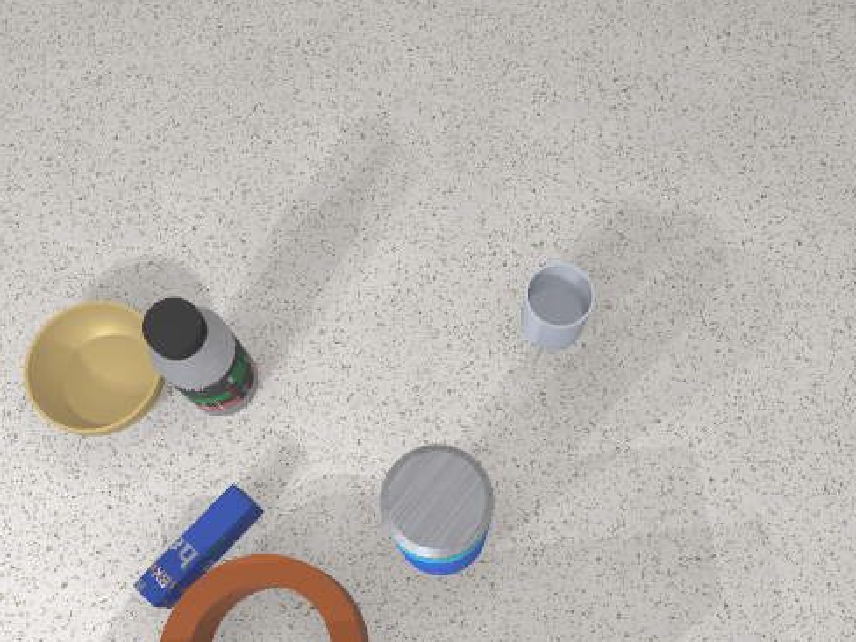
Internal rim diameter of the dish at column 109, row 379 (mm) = 77 mm
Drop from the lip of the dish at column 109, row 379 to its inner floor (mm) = 29 mm
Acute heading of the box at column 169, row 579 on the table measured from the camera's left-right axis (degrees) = 47°
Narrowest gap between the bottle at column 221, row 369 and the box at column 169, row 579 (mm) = 49 mm
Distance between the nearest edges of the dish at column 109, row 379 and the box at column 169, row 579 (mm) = 71 mm
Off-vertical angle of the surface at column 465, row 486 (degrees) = 90°
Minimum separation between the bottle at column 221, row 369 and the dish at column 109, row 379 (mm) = 6 mm
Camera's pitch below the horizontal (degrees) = 71°
